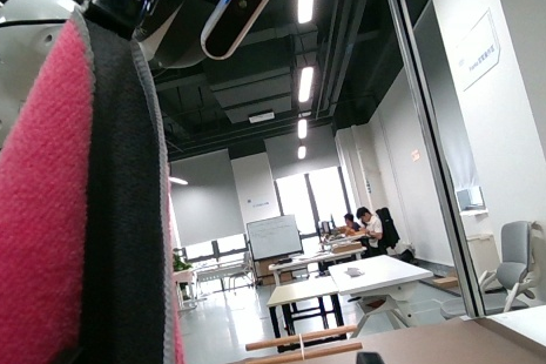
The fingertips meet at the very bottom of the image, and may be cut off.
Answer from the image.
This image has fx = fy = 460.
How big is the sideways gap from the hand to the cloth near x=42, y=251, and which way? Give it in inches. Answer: 2in left.
